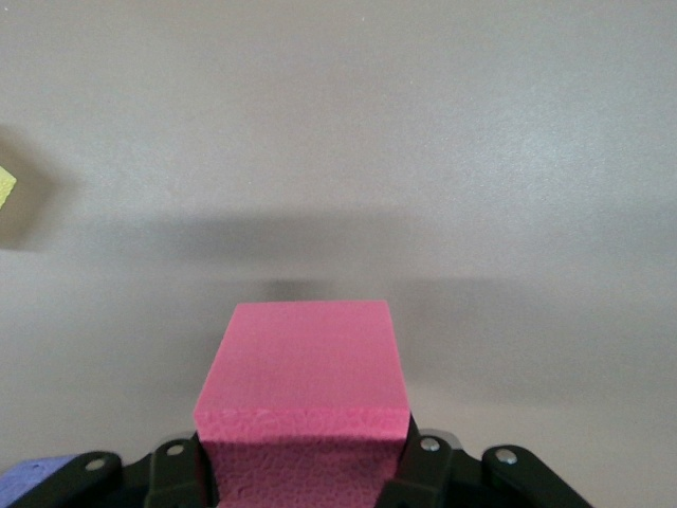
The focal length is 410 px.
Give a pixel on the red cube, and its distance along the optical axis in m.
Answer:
(302, 365), 0.123 m

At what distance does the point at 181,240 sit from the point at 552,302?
0.234 metres

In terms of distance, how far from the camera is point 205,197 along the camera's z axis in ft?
0.851

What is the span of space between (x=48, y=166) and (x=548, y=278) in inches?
12.87

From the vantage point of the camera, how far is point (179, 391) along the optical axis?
28.2 cm

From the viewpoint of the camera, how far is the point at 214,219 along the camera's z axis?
0.856 ft

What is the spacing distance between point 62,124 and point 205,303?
149 millimetres

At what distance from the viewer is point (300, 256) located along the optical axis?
0.845 feet

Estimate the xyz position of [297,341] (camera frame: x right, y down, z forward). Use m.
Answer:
(-0.014, 0.028, 0.135)

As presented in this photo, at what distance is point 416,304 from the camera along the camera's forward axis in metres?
0.253

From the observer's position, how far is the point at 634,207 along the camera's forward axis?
0.230m

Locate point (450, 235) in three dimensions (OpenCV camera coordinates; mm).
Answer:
(65, -12, 244)

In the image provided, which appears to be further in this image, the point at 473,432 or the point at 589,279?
the point at 473,432

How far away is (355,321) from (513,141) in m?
0.155

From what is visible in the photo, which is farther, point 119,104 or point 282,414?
point 119,104

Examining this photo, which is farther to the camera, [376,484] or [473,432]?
[473,432]

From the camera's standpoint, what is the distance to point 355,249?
0.253 m

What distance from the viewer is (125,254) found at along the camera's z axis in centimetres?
27.2
